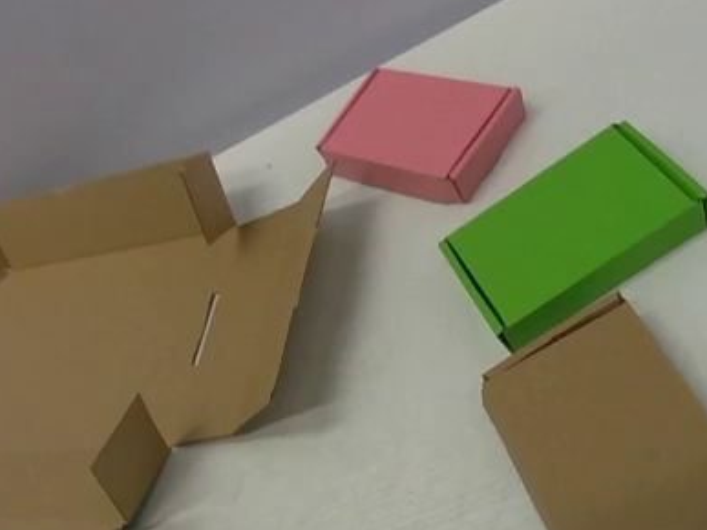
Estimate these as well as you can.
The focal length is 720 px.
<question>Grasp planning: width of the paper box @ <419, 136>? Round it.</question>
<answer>I'd say 7 centimeters.</answer>
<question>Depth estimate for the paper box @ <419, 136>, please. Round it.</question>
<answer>43 centimeters.</answer>
